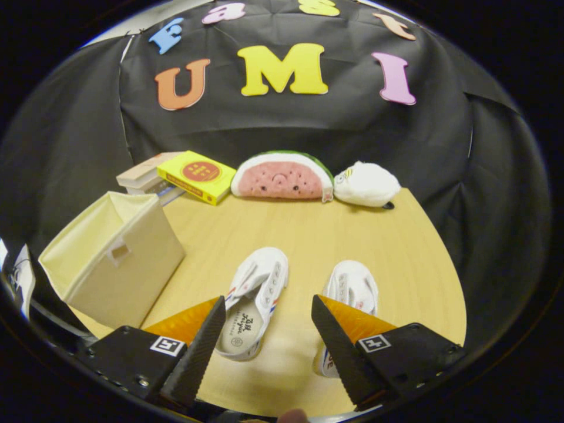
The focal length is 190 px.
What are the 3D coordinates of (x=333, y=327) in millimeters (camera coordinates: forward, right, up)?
(92, 33, -81)

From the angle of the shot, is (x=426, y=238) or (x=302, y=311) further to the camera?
(x=426, y=238)

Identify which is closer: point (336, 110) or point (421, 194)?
point (336, 110)

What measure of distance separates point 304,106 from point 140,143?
899mm

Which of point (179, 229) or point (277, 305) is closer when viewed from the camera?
point (277, 305)

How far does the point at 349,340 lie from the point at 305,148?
0.78 meters

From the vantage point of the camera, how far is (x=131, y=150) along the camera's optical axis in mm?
792

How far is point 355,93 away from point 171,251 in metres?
0.86

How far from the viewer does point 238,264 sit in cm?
34.7

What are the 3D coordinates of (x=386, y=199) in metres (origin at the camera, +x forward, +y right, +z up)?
(0.482, 0.299, 0.040)

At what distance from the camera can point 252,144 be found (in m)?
0.77

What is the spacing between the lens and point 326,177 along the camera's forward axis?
52.5cm

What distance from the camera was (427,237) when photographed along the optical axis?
1.260ft

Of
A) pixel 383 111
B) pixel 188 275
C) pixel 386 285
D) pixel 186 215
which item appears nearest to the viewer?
pixel 386 285

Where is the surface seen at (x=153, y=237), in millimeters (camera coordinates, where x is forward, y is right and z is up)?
(275, -227, -52)

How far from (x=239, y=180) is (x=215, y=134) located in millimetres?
399

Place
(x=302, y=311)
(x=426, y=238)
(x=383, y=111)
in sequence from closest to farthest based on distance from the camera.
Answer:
(x=302, y=311), (x=426, y=238), (x=383, y=111)

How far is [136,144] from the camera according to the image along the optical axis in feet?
2.55

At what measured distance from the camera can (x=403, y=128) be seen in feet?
2.02

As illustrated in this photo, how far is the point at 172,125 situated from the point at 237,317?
3.155ft

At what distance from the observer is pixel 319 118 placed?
66.6cm

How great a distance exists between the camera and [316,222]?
1.543ft

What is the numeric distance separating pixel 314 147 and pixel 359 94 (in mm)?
344
